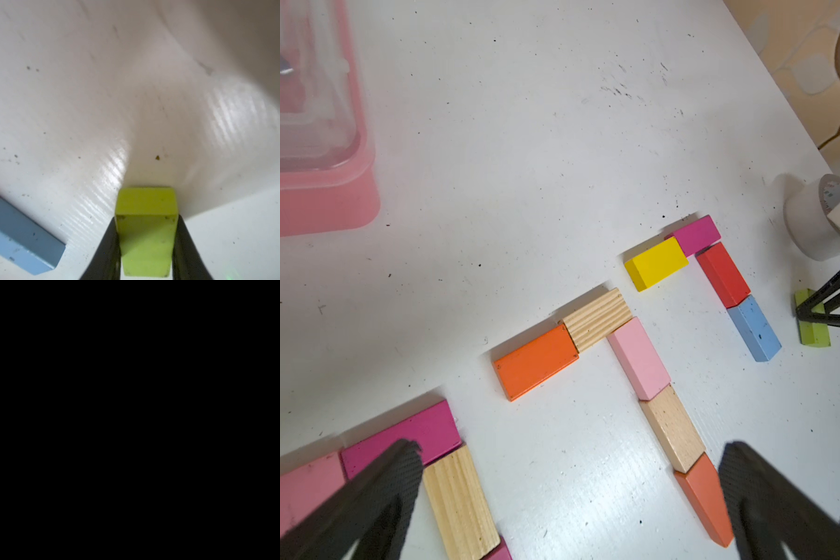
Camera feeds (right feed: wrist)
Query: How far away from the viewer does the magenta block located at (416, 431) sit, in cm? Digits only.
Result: 19.7
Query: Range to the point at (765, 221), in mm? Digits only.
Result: 386
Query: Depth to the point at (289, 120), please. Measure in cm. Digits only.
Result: 14.4
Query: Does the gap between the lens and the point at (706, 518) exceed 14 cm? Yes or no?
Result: yes
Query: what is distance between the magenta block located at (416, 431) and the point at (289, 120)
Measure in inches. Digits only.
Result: 6.5
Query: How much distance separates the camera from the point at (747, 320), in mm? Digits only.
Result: 313
